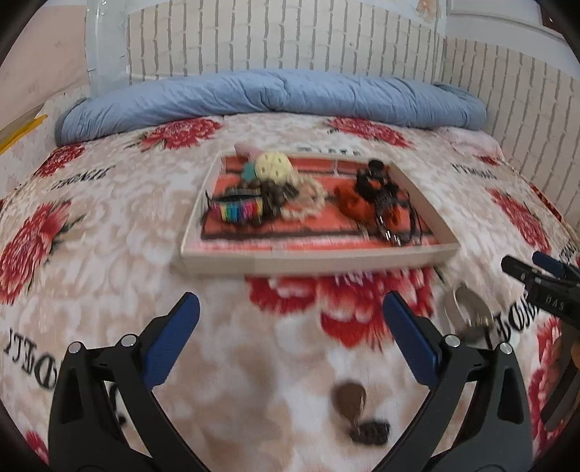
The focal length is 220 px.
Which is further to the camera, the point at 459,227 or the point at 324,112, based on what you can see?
the point at 324,112

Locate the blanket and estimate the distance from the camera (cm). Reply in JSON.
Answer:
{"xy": [108, 225], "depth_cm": 25.6}

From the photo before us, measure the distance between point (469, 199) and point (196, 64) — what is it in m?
1.245

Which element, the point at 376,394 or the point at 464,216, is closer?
the point at 376,394

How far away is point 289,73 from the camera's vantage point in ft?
2.320

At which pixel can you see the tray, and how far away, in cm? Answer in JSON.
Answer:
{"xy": [311, 260], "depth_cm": 20.7}

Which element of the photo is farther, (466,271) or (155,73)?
(155,73)

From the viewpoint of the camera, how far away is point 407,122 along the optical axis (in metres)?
0.739

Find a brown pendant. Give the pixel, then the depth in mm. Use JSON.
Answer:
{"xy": [349, 397], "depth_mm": 133}

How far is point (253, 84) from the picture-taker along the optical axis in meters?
0.632

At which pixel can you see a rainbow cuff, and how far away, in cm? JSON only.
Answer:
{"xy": [237, 210], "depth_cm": 24.3}

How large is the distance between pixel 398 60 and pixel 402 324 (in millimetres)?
1448

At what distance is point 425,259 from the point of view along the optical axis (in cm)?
23.2

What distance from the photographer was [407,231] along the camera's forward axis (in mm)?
292

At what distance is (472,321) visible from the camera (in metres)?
0.185

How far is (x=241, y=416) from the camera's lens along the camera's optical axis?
0.125 metres

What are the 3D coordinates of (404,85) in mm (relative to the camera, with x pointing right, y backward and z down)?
(499, -728, -631)

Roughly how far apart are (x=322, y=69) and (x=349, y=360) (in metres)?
1.247

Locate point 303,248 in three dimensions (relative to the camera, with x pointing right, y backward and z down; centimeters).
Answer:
(1.5, -25.5, 1.9)

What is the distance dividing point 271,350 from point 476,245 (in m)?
0.351

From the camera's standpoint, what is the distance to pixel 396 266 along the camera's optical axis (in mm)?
235
